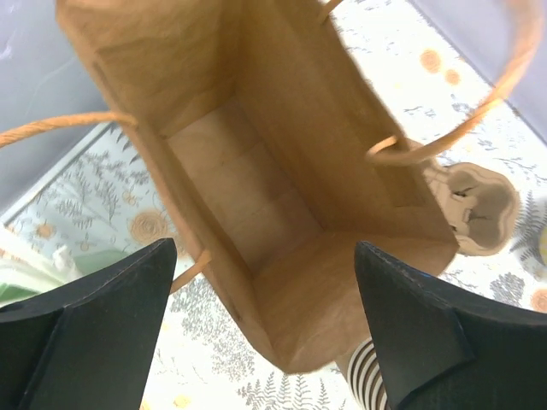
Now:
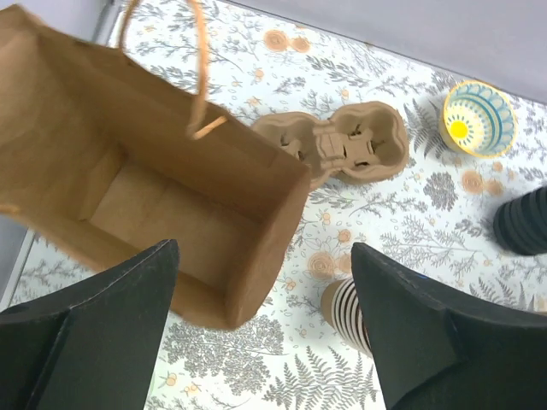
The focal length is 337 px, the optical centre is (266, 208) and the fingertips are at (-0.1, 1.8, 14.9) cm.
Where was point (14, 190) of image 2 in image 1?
[127, 84]
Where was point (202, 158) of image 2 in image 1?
[318, 151]
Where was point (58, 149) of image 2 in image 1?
[184, 63]
